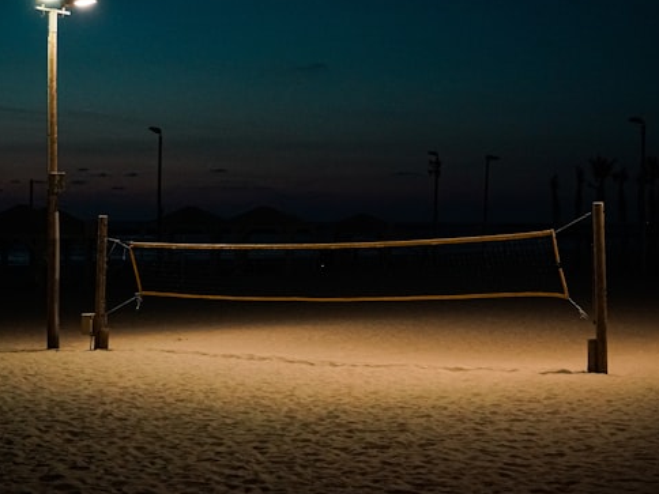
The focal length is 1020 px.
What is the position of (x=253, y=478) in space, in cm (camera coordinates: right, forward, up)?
(-54, 737, -165)

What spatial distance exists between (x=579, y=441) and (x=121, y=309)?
57.3 feet

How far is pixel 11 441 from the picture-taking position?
28.6 feet

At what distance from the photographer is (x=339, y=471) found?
756 centimetres

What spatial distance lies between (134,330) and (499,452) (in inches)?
479

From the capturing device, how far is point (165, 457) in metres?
8.05

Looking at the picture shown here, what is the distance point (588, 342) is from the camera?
41.3 ft

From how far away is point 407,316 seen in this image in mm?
22094

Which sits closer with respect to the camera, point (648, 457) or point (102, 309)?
point (648, 457)

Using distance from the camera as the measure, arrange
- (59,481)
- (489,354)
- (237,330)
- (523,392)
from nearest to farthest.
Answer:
(59,481)
(523,392)
(489,354)
(237,330)

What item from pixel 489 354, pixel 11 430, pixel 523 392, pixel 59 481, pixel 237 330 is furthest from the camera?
pixel 237 330

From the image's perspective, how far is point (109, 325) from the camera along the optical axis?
66.2ft

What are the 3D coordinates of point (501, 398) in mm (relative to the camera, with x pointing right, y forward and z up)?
(1796, 10772, -1575)

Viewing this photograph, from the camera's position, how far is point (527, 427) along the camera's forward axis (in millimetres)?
9122

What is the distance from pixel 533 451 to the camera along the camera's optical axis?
26.8 ft

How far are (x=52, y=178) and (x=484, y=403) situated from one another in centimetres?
779

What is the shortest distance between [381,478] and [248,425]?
2381mm

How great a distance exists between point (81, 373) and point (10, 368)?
117cm

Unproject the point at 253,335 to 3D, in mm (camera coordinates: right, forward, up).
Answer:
(-1351, 18374, -1581)

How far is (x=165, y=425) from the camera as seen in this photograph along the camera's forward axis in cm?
944

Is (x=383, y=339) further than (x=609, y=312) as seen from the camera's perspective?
No

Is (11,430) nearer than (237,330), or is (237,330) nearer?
(11,430)

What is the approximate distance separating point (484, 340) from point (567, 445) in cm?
860
